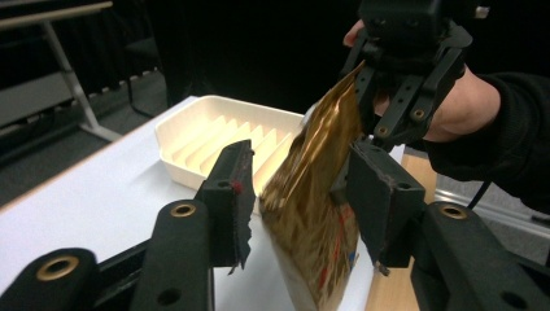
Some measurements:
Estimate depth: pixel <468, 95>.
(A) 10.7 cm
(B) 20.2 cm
B
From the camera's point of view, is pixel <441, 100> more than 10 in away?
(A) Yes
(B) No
B
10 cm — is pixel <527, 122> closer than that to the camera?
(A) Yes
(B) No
B
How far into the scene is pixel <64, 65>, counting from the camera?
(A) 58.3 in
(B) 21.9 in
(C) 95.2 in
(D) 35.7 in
A
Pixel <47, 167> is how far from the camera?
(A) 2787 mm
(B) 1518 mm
B
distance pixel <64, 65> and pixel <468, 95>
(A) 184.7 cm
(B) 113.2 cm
A
